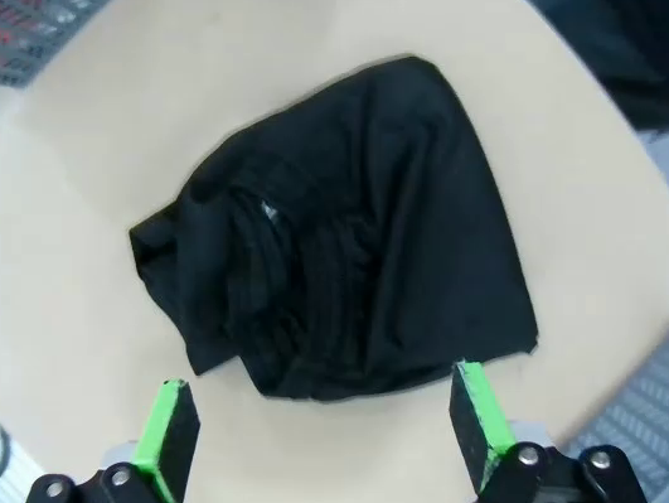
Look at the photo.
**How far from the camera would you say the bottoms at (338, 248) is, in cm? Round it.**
28cm.

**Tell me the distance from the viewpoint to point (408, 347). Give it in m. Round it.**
0.30m.

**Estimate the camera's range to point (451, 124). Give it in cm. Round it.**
28cm.

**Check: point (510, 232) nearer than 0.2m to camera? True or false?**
False.

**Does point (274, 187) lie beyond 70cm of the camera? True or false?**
False.

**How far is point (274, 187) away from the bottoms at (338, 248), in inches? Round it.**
2in.

